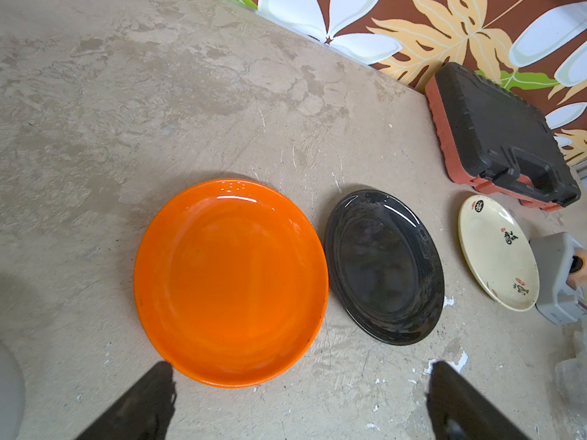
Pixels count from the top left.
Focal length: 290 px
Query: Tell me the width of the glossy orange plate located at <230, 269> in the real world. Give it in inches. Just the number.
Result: 5.8
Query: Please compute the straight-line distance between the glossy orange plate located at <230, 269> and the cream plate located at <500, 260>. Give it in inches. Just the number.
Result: 15.2
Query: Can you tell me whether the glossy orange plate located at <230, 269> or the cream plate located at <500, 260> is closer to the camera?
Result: glossy orange plate
